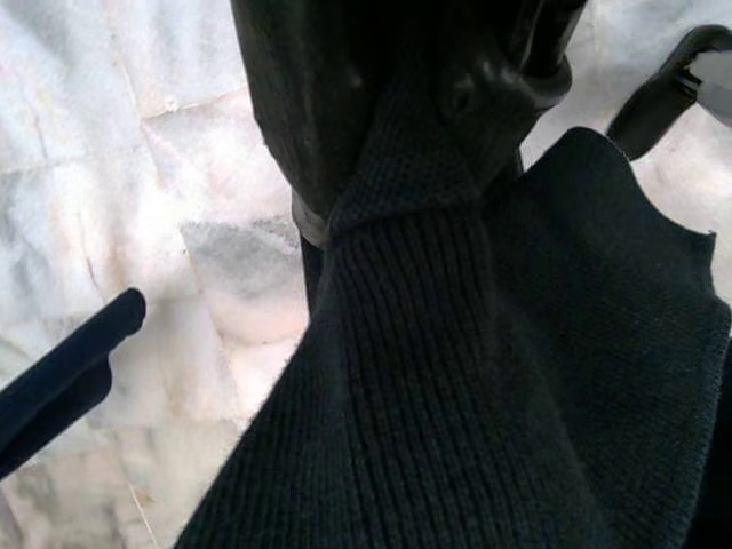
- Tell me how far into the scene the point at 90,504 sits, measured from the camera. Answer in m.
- 1.027 m
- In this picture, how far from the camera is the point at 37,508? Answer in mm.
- 1049 mm
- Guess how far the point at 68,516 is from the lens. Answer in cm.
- 104.8 cm
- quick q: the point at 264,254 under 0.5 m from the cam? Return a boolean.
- False
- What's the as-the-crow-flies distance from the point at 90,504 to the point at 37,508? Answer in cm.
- 14.0 cm
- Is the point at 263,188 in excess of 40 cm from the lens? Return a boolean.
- True
